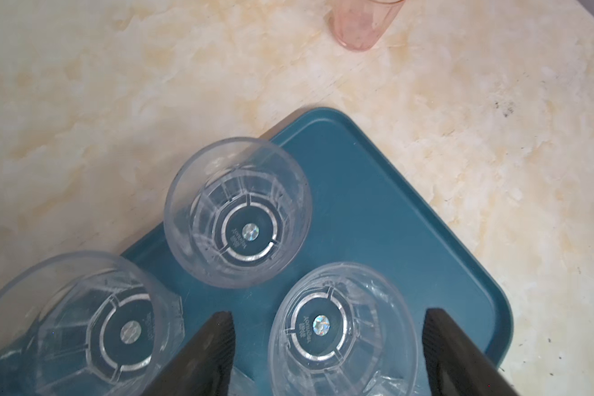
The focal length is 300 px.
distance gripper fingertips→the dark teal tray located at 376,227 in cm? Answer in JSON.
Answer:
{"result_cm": 19.6}
